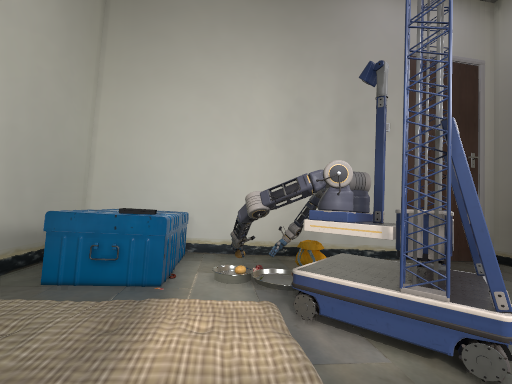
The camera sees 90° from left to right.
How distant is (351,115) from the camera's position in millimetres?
2383

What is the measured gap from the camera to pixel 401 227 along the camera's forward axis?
30.47 inches

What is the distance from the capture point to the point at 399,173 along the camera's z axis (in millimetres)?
2421

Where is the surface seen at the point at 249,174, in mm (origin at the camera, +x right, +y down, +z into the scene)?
(-57, -153, 2218)

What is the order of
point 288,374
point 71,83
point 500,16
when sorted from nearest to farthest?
point 288,374
point 71,83
point 500,16

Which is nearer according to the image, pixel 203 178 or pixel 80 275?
pixel 80 275

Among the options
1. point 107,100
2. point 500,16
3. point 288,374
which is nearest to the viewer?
point 288,374

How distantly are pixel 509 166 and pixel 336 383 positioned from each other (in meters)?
2.966

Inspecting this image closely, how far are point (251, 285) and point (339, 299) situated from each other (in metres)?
0.580

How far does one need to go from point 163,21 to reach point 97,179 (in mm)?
1453

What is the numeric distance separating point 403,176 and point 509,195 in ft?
8.358

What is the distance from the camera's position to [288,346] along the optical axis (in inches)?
24.61

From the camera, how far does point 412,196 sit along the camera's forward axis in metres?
2.429

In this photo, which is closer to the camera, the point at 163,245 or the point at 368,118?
the point at 163,245

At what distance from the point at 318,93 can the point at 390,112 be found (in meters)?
0.735

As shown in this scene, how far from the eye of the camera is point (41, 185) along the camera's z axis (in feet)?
4.970

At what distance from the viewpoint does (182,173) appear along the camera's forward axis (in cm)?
213.9

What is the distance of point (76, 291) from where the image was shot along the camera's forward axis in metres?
1.103

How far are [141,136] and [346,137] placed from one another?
71.24 inches

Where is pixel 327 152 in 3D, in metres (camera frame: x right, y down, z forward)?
(0.655, -0.362, 2.330)

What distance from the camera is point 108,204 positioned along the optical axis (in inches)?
80.53

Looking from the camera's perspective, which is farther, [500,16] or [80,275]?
[500,16]

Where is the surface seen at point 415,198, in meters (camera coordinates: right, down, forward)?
(0.506, 0.021, 0.807)
